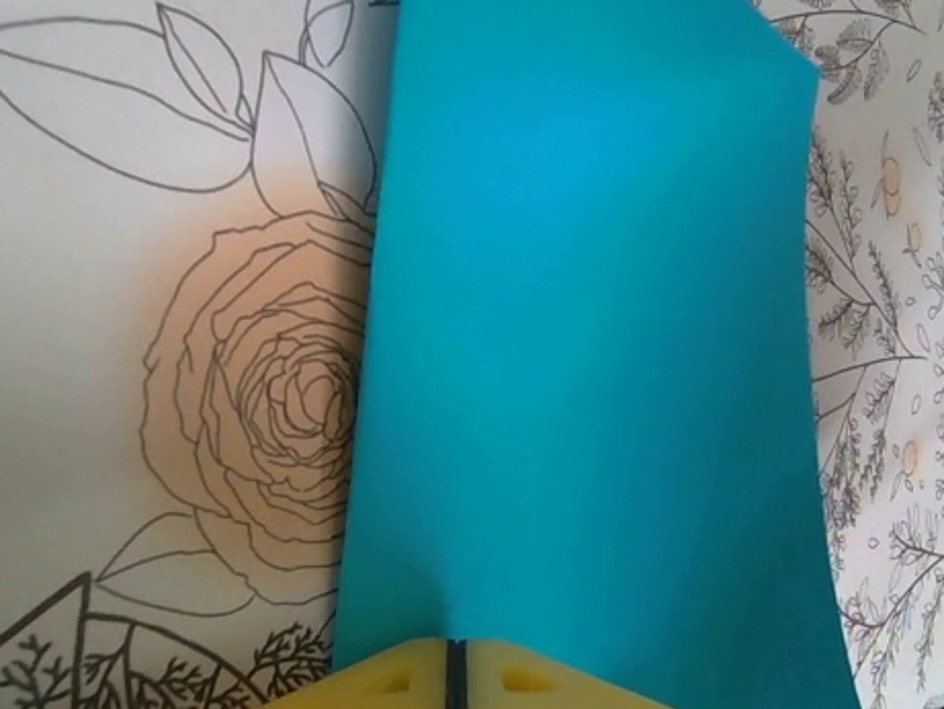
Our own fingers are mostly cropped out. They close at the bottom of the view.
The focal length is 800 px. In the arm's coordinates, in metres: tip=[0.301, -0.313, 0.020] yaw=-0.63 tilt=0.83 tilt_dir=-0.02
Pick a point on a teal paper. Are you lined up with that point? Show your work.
Teal paper: pixel (578, 302)
Where the gripper would land if lowered straight down: (430, 666)
Offset right in the picture ~ 0.029 m
Offset up in the picture ~ 0.046 m
Picture right, in the arm's axes = (cos(yaw), sin(yaw)) = (cos(-0.63), sin(-0.63)) = (0.808, -0.589)
Picture up, in the arm's axes = (-sin(yaw), cos(yaw)) = (0.589, 0.808)
Move = offset right * picture right + offset up * picture up = 0.029 * (0.808, -0.589) + 0.046 * (0.589, 0.808) = (0.051, 0.020) m
Goal = tip + move = (0.301, -0.313) + (0.051, 0.020) = (0.352, -0.293) m
Distance to move = sqrt(0.051**2 + 0.020**2) = 0.055 m
Lined up (within 0.02 m)? 0.055 >= 0.02, so no
